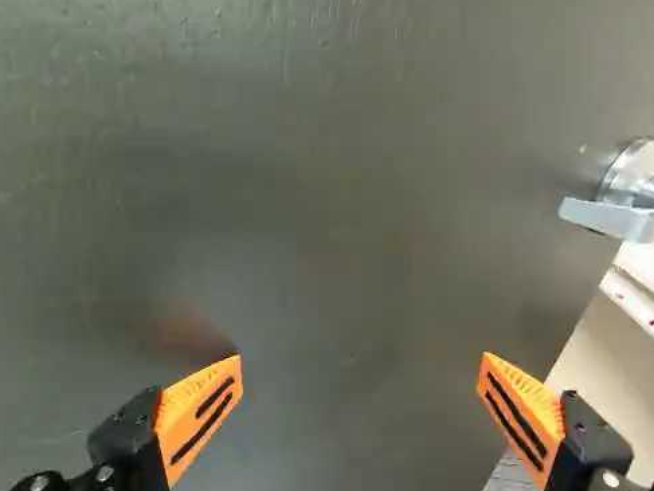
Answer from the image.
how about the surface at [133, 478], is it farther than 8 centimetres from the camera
Yep

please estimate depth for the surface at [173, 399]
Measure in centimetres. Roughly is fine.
About 13 centimetres

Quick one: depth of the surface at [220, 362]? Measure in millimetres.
About 161 millimetres

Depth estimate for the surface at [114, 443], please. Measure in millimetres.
About 104 millimetres

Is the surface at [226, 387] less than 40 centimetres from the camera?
Yep

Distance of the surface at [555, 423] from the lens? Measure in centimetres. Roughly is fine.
About 11 centimetres

